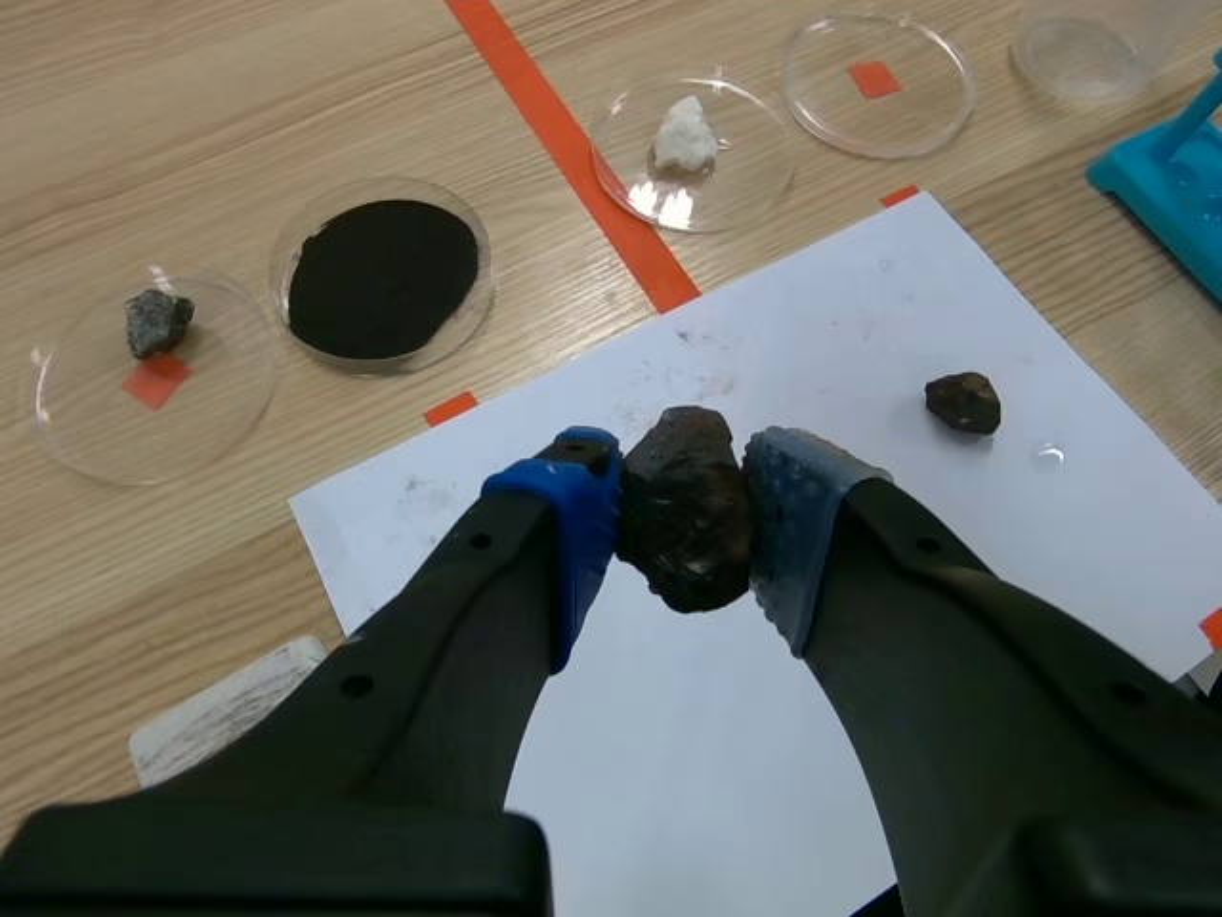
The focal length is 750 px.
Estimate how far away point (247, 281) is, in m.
0.298
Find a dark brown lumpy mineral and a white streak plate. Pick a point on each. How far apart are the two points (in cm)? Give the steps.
Dark brown lumpy mineral: pixel (688, 535), depth ≈ 12.8 cm
White streak plate: pixel (220, 713), depth ≈ 22.6 cm
Offset across the image ≈ 14.7 cm
Depth offset = 22.6 - 12.8 = 9.8 cm
Distance = √(offset across the image² + depth offset²) = √(14.7² + 9.8²) = 17.7 cm
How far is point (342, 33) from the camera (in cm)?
35.2
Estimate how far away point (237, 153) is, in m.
0.323
